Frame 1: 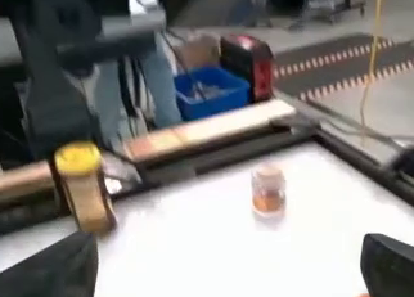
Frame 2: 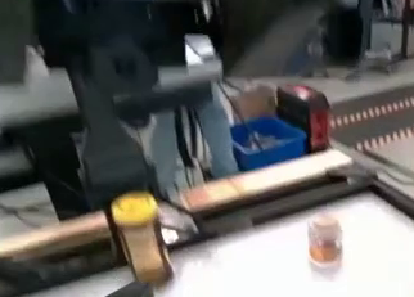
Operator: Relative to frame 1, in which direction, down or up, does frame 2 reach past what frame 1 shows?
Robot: up
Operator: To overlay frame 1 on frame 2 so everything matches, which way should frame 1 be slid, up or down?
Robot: down
